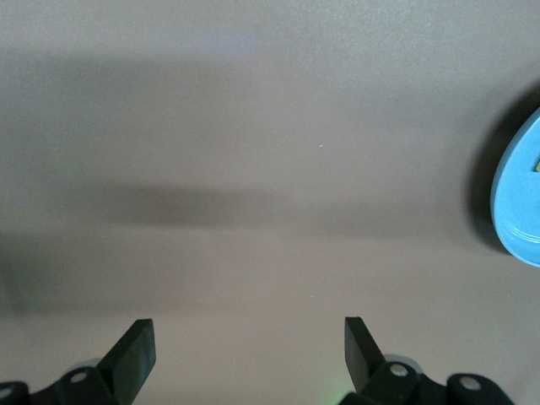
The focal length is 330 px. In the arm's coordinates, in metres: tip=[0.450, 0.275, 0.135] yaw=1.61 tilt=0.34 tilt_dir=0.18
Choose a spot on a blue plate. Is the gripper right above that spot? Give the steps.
Blue plate: at (519, 202)
Spot straight below the gripper: (249, 203)
Error right in the image ≈ 0.251 m
Error up in the image ≈ -0.009 m
Image right, in the arm's axes = (cos(yaw), sin(yaw)) = (cos(1.61), sin(1.61)) = (-0.039, 0.999)
Image up, in the arm's axes = (-sin(yaw), cos(yaw)) = (-0.999, -0.039)
Move = error right × image right + error up × image up = 0.251 × (-0.039, 0.999) + (-0.009) × (-0.999, -0.039) = (-0.001, 0.251) m
Target = tip + move = (0.450, 0.275) + (-0.001, 0.251) = (0.449, 0.526) m
Length of the move = √((-0.001)² + 0.251²) = 0.251 m
Lined up (within 0.02 m)? 0.251 ≥ 0.02, so no
